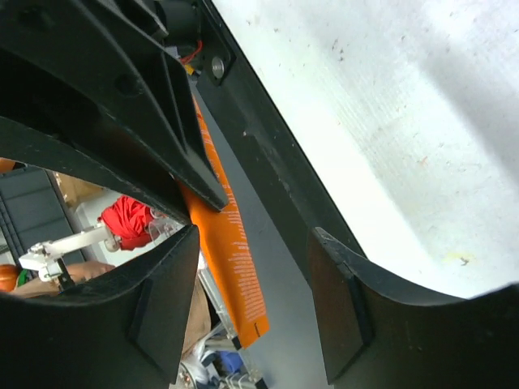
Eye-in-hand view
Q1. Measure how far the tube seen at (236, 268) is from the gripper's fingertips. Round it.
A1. 0.02 m.

